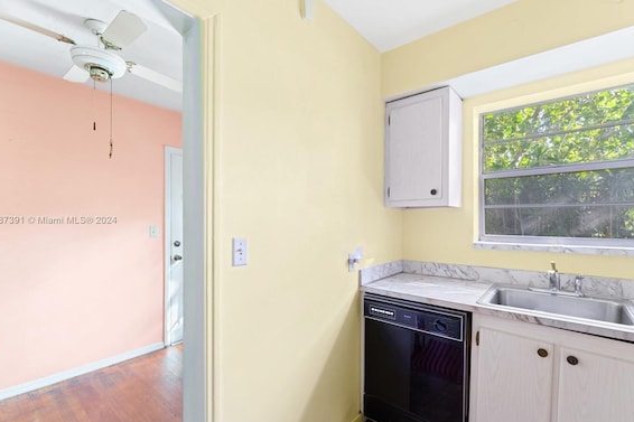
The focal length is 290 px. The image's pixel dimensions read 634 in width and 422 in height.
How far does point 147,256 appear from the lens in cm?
314

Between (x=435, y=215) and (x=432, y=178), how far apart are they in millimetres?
423

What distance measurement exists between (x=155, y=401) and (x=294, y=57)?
2608 millimetres

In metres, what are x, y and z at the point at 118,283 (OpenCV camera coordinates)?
(-1.91, 0.71, 2.93)

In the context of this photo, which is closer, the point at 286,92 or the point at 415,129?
the point at 286,92

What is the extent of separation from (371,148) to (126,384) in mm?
2782

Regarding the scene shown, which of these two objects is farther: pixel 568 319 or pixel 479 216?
pixel 479 216

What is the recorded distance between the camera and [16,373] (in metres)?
2.41

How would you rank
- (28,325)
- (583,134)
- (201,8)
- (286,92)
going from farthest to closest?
(28,325), (583,134), (286,92), (201,8)

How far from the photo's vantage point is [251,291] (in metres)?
1.32

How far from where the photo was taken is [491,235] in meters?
2.12

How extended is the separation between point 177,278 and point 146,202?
90 centimetres

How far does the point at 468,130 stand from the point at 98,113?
3241mm

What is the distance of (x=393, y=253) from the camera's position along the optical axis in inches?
92.6

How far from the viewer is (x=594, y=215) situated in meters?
1.76

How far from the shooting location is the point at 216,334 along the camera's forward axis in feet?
3.82

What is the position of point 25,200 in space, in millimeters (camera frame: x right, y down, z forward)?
(-2325, -75, 2487)

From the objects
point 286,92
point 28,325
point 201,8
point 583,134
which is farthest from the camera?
point 28,325

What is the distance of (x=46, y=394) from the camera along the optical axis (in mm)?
2394

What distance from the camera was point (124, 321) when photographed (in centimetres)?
295

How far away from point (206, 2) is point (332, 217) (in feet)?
3.78

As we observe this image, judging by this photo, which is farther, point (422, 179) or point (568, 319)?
point (422, 179)

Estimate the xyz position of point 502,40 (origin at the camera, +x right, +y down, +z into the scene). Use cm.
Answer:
(109, -99, 170)
